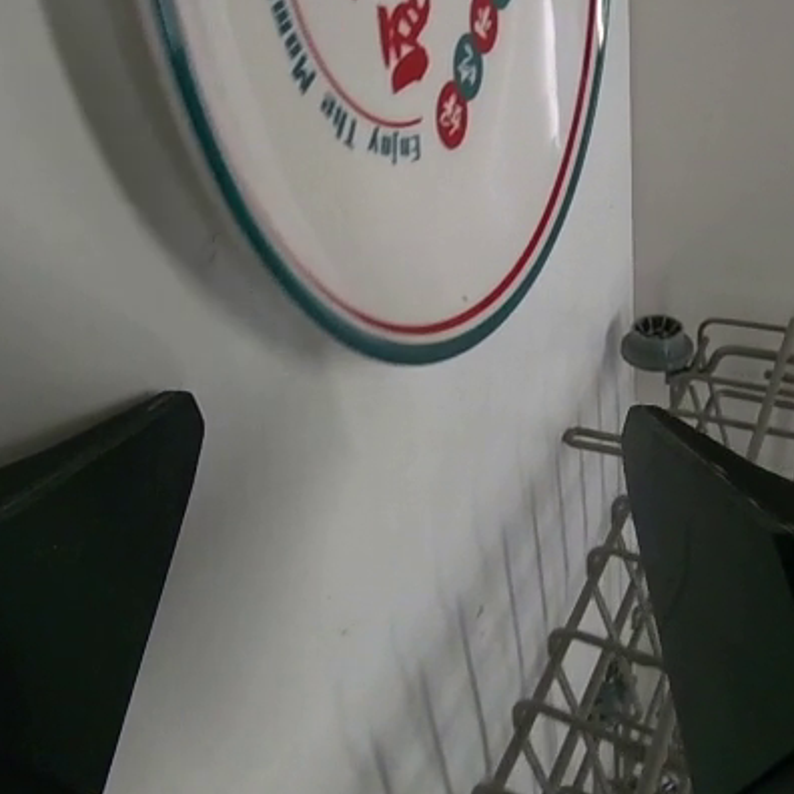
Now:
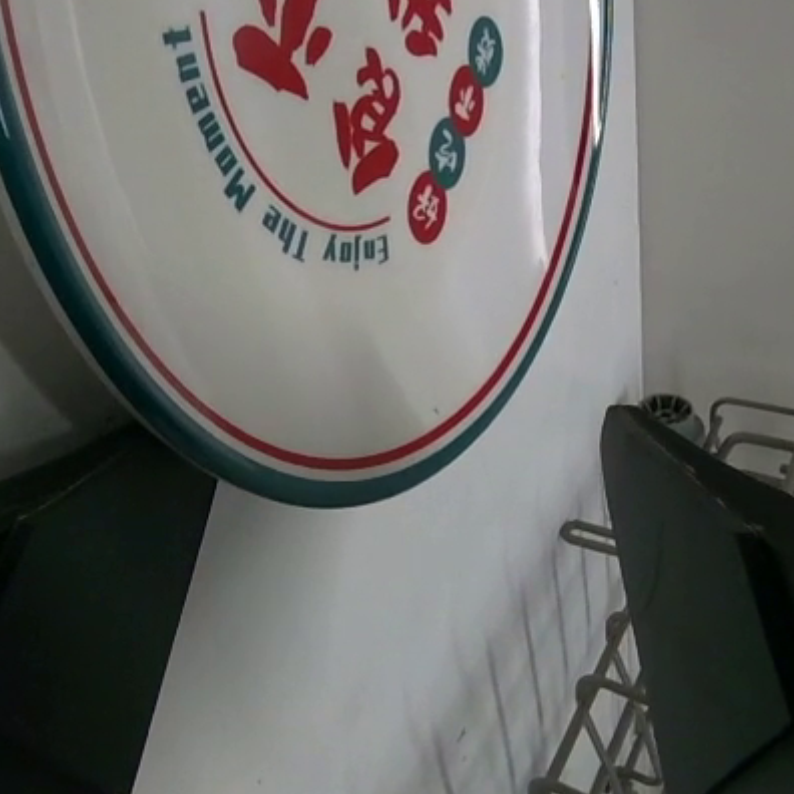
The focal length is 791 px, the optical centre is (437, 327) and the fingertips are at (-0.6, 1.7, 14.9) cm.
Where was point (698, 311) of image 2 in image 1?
[686, 239]
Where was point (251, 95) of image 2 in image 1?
out of view
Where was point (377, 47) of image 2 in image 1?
out of view
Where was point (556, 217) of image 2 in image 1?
[563, 132]
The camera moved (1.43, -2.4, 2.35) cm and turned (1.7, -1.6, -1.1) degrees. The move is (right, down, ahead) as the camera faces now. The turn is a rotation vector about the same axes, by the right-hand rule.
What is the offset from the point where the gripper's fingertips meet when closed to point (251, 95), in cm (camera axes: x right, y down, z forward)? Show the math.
Same point in image 1: out of view, so can't triangulate
Depth by eye ≈ 14.7 cm
Right of the camera = (x - centre x) · depth / focal length = (251 - 437) · 14.7 / 791 = -3.5 cm
Down from the camera = (y - centre y) · depth / focal length = (95 - 327) · 14.7 / 791 = -4.3 cm
From the fingertips = (right, down, depth) - fingertips = (-3.5, -4.3, 14.7) - (-0.6, 1.7, 14.9) = (-2.9, -6.0, -0.2) cm
Between the fingers? no
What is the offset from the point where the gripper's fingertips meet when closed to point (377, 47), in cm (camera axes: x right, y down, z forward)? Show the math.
Same point in image 1: out of view, so can't triangulate
Depth by eye ≈ 17.8 cm
Right of the camera = (x - centre x) · depth / focal length = (377 - 437) · 17.8 / 791 = -1.4 cm
Down from the camera = (y - centre y) · depth / focal length = (47 - 327) · 17.8 / 791 = -6.3 cm
From the fingertips = (right, down, depth) - fingertips = (-1.4, -6.3, 17.8) - (-0.6, 1.7, 14.9) = (-0.8, -8.0, 2.9) cm
Between the fingers? no
